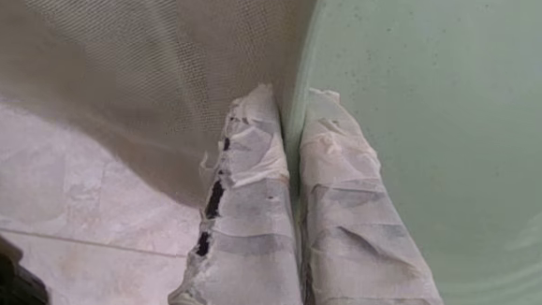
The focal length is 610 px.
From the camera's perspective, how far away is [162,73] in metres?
0.173

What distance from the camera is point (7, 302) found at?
1.875 feet

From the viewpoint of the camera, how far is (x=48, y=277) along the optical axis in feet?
2.330

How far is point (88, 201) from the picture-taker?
694mm

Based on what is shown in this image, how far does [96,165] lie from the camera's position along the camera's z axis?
0.680 metres

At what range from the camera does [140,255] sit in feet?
2.492

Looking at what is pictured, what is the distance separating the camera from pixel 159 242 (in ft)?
2.509

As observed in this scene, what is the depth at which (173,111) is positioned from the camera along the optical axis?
0.594 feet

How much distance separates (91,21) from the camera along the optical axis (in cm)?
16.6
